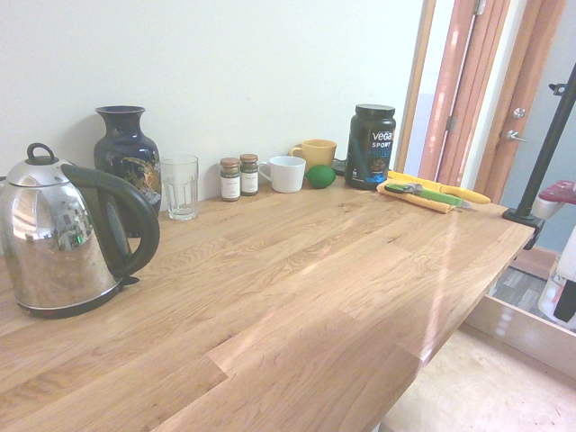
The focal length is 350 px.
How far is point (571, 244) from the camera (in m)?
0.376
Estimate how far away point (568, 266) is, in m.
0.380
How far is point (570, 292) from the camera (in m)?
0.456
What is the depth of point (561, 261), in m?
0.385
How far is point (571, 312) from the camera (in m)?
0.465
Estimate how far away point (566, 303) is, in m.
0.465
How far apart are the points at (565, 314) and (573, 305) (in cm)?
2.0
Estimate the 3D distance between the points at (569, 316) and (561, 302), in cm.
2.0
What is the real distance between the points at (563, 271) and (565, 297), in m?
0.110
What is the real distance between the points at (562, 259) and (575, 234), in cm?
3.1
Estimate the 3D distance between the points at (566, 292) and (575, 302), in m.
0.015
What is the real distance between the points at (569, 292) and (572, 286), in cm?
1.0
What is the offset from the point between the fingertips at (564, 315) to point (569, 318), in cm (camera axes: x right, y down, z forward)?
-0.3, 0.0, -1.1
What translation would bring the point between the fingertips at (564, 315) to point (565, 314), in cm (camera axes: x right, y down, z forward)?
-0.6, -0.4, -1.0
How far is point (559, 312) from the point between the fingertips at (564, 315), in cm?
1.2
